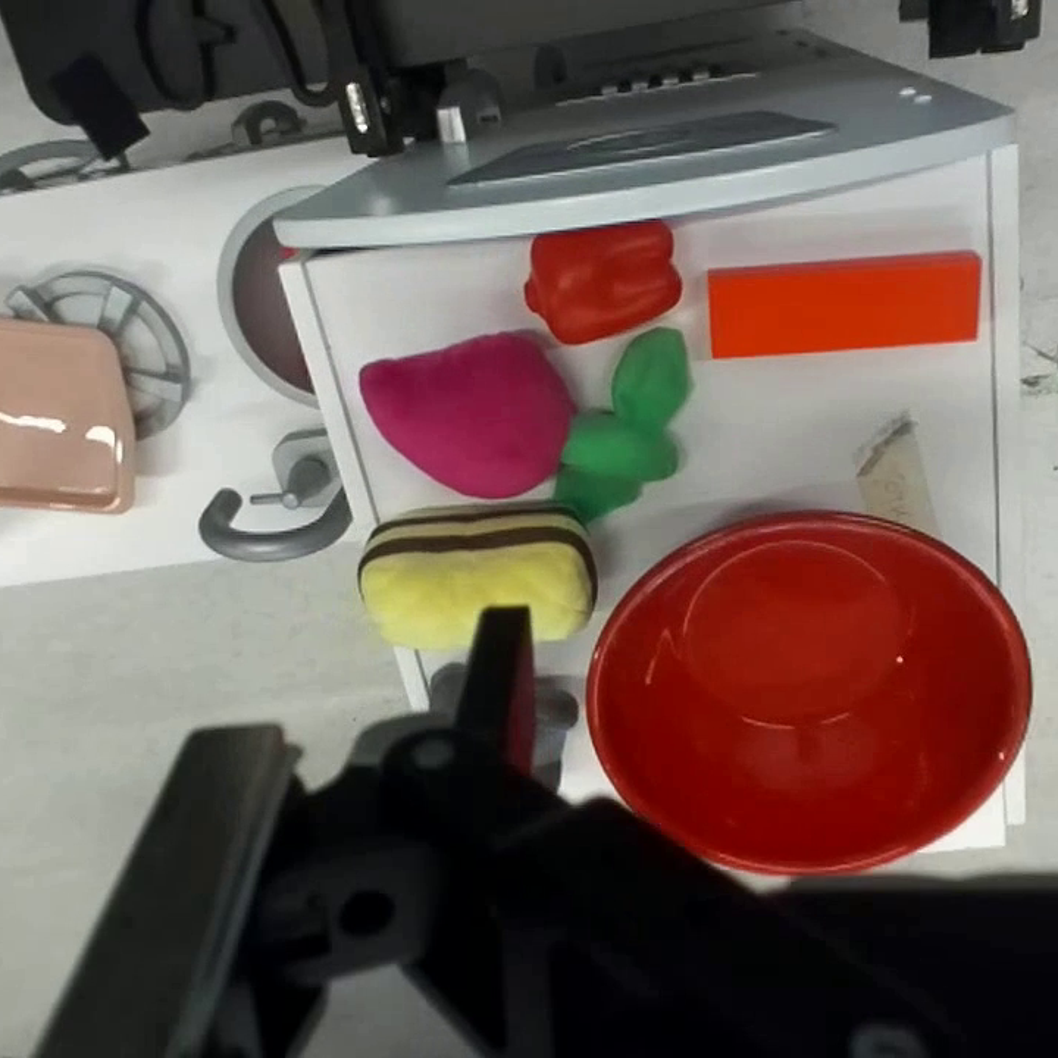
| the orange block located at x=876, y=303 long side | 9 centimetres |
| camera proximity the red pepper located at x=601, y=284 vs the bowl located at x=810, y=659 | The red pepper |
| grip width for the orange block located at x=876, y=303 | 3 centimetres |
| measured depth of the orange block located at x=876, y=303 | 36 centimetres |
